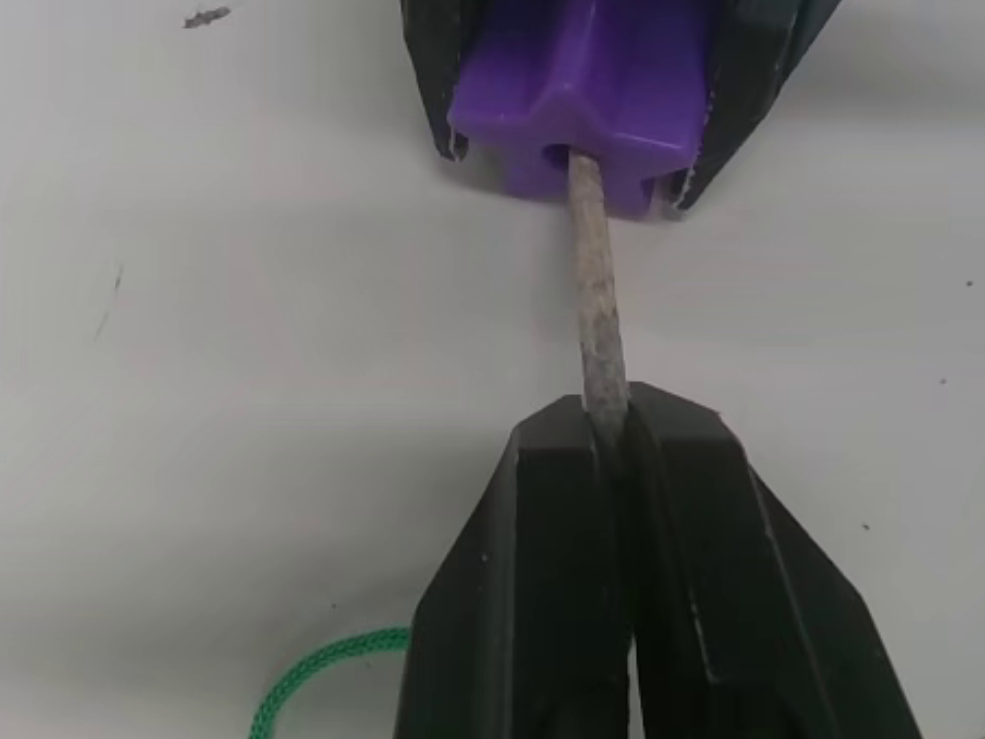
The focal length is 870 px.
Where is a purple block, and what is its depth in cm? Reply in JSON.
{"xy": [589, 57], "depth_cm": 10.3}
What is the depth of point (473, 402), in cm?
11.7
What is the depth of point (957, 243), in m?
0.123
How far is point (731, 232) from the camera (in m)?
0.124
